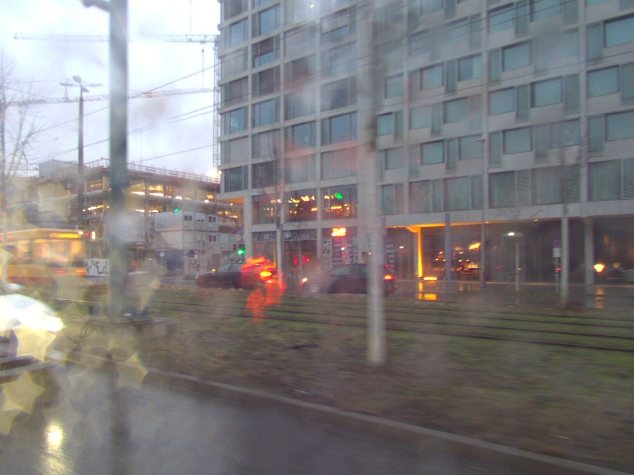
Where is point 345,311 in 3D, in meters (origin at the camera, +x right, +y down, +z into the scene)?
(0.69, 1.82, 12.74)

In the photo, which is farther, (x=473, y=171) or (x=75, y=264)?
(x=473, y=171)

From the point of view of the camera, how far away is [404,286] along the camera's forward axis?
21.3 metres

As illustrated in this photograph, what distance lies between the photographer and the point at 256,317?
1140 centimetres

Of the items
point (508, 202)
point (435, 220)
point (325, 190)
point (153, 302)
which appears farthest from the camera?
point (325, 190)

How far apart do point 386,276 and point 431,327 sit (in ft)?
38.2

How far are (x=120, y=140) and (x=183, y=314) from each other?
470cm

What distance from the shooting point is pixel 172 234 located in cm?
6984

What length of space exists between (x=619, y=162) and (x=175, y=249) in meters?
53.0

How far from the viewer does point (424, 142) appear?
3948 centimetres

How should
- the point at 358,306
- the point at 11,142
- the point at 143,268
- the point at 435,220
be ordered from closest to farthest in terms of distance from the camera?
the point at 11,142 < the point at 358,306 < the point at 435,220 < the point at 143,268

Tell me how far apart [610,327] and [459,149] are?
29.6 meters

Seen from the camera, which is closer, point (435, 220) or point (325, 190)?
point (435, 220)

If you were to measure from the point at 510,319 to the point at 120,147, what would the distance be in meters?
8.86

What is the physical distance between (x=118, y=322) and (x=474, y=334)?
5925mm

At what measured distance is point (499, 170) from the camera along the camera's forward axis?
119 feet

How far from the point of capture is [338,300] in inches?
659

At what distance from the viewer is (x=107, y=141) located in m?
8.33

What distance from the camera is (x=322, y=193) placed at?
4684cm

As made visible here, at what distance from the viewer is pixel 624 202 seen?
3242 centimetres

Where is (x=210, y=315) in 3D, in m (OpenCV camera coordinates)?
(-2.51, 1.80, 11.52)

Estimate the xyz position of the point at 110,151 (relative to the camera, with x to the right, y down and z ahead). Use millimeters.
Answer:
(-3598, -1468, 8384)
